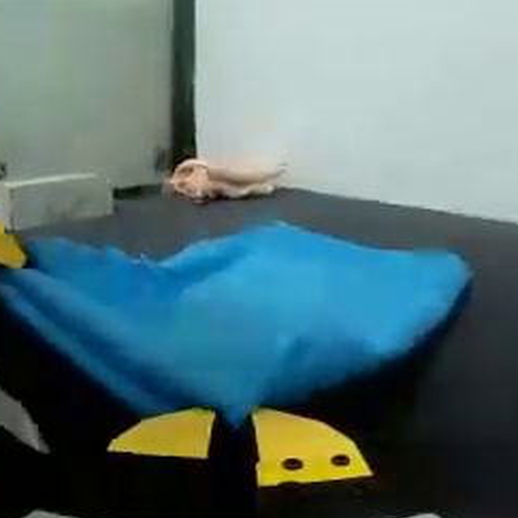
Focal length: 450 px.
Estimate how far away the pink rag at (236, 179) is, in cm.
92.4
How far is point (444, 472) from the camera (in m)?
0.14
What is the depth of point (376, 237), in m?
0.55
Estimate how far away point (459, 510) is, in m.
0.12
